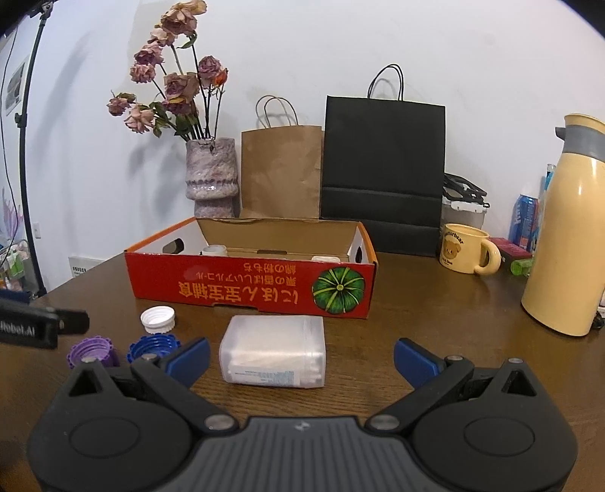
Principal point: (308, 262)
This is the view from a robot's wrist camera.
Tell me the x, y and z of the yellow mug as seen from the camera, in inches, with x right, y down, z forward.
11.8, -1.4, 17.8
